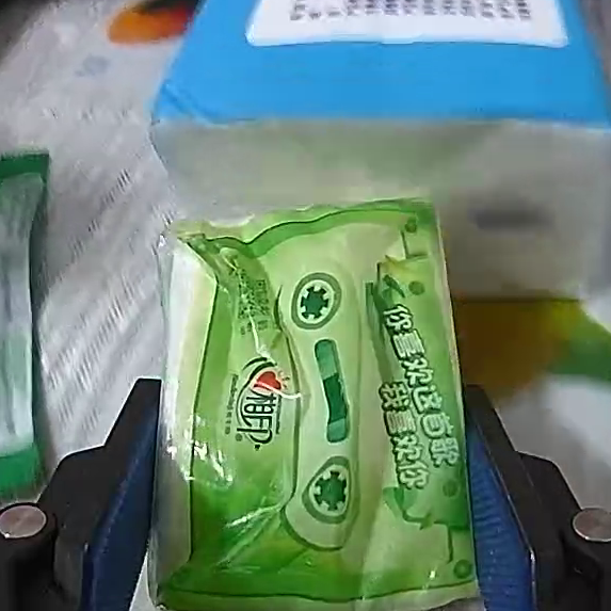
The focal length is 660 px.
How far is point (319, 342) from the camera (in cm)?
10.6
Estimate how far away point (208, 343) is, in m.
0.106
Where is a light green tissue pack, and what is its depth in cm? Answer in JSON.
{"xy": [310, 397], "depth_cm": 10.2}
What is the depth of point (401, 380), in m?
0.105
